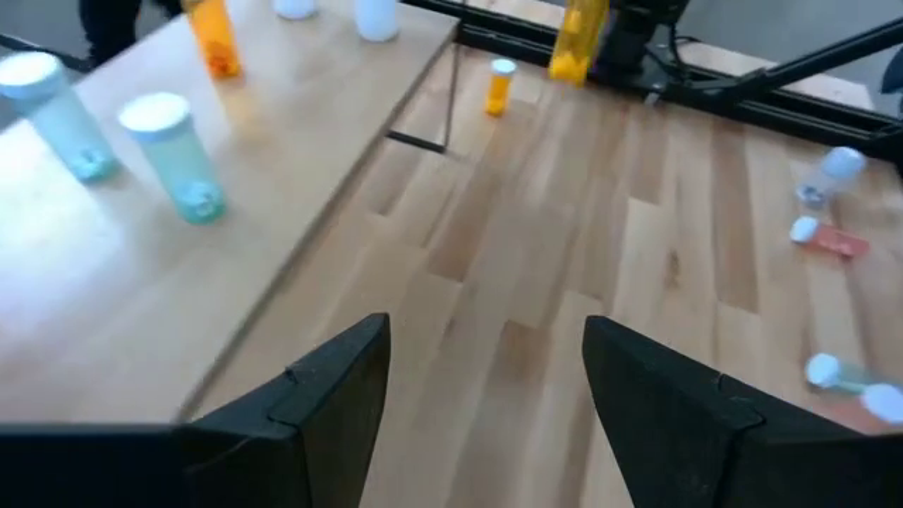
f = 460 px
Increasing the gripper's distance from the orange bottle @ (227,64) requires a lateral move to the right.
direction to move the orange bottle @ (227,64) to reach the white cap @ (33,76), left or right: left
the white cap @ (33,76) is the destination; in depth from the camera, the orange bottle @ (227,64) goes closer
